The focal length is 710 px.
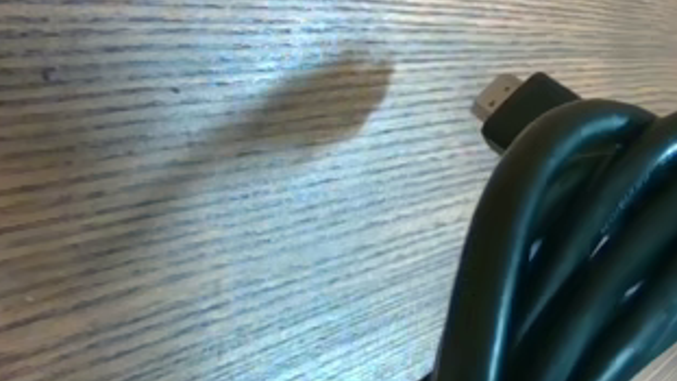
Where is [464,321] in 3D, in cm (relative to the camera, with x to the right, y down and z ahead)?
(1.3, 1.4, 7.2)

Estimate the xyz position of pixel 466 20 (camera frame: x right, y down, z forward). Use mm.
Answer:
(35, -45, 193)

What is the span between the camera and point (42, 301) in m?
0.127

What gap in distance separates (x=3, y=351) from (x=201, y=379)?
0.039m

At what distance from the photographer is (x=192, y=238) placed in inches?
5.71

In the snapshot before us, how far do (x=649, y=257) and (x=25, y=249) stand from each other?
3.83 inches

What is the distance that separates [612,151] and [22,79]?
89 millimetres

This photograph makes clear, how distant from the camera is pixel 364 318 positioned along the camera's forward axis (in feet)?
0.602

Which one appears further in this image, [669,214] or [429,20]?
[429,20]

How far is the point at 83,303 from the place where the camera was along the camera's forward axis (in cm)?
13.2

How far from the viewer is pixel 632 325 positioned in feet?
0.255

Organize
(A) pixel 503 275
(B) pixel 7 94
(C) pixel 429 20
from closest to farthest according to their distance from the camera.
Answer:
(A) pixel 503 275
(B) pixel 7 94
(C) pixel 429 20

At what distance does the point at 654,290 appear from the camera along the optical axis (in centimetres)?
7.9

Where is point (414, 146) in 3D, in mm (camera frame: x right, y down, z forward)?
(20, -11, 186)

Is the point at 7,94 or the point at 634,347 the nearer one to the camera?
the point at 634,347

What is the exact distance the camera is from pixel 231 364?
156 mm

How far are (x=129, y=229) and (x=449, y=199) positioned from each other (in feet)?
0.308

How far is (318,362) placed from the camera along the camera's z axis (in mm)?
174

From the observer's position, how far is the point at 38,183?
12.4 cm

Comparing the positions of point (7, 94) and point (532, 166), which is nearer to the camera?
point (532, 166)

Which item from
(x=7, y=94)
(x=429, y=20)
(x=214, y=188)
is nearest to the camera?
(x=7, y=94)
